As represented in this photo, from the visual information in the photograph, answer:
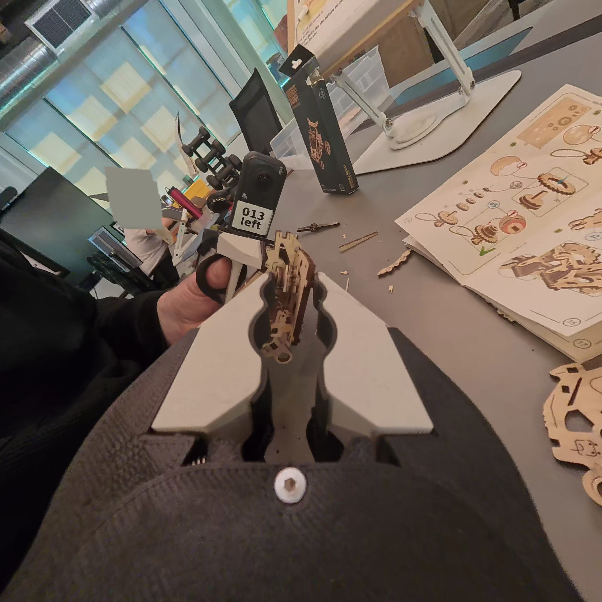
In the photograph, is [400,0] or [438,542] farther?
[400,0]

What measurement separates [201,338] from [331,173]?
0.437 metres

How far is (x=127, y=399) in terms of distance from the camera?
68mm

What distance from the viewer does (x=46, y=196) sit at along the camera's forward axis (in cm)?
286.5

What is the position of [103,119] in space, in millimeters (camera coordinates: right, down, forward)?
(-3000, -2733, 3973)

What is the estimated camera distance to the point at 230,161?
124.5 centimetres

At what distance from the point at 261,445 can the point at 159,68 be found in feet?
19.041

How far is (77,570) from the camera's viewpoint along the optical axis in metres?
0.039

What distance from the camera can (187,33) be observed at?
13.487ft

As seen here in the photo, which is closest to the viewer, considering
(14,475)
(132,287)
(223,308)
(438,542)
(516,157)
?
(438,542)

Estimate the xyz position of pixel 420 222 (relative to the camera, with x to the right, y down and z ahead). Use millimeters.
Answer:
(107, -70, 245)

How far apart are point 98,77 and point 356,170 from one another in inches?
213.12

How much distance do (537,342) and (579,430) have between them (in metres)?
0.050

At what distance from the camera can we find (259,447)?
242 mm

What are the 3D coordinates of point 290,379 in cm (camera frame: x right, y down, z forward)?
(-1.2, 8.1, 27.2)

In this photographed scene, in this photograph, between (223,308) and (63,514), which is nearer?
(63,514)

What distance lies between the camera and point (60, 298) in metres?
0.283

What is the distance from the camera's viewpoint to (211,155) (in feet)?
4.120

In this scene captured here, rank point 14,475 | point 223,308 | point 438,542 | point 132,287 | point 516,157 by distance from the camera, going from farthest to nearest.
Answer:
point 132,287 → point 516,157 → point 14,475 → point 223,308 → point 438,542

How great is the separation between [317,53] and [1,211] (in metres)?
3.982

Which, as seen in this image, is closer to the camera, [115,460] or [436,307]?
[115,460]

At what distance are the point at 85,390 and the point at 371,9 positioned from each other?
1.613 ft

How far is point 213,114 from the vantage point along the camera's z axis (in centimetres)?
461.1
